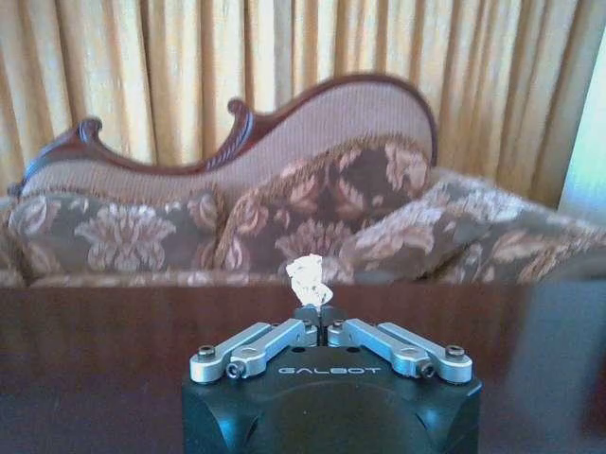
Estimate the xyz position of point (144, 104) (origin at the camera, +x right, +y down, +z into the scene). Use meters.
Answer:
(-0.776, -0.625, 1.846)

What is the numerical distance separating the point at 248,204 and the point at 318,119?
0.447 m

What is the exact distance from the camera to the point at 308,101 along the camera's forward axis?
4.715 feet

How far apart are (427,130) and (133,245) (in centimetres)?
117.9

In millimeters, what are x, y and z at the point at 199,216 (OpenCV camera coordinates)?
(-351, -46, 1300)

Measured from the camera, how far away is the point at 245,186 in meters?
1.414

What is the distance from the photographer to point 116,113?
6.247 feet

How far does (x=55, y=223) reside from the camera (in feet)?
3.925

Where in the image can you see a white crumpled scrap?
(309, 278)

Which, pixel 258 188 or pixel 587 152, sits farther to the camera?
pixel 587 152

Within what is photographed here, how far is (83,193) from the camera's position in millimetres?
1276

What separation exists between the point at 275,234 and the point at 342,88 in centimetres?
63.6

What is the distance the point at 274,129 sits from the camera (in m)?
1.458

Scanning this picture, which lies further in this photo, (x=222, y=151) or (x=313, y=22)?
(x=313, y=22)

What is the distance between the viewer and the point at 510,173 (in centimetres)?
217.8

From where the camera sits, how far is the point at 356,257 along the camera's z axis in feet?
3.368

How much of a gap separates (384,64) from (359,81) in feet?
2.061

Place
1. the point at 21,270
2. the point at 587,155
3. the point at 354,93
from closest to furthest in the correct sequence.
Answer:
the point at 21,270 → the point at 354,93 → the point at 587,155
